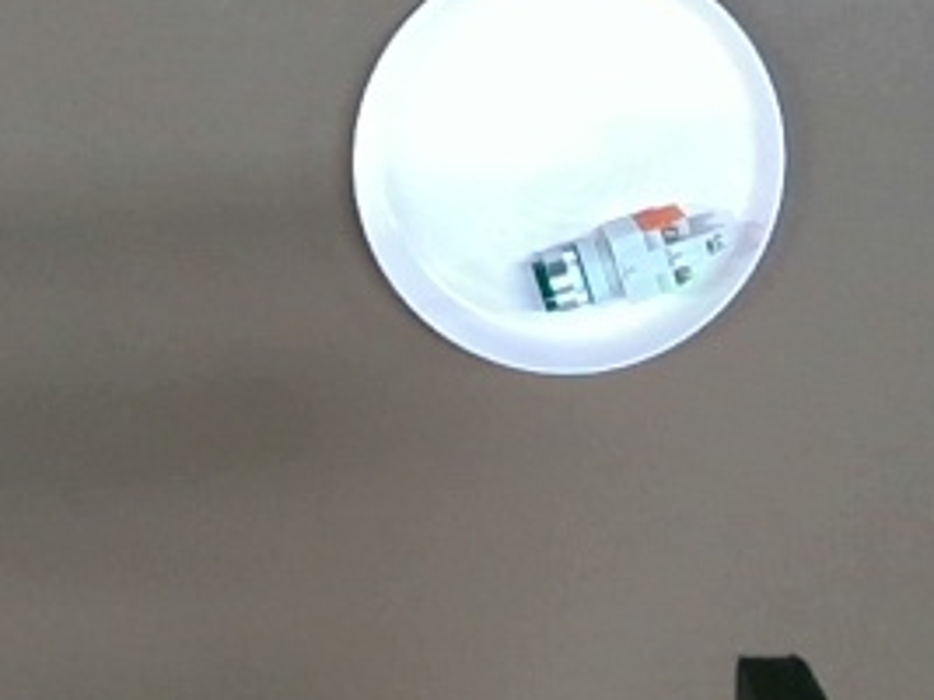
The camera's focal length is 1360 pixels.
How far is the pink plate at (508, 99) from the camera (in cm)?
59.1
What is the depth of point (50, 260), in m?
0.61
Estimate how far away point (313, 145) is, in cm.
60.1
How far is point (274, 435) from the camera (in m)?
0.62
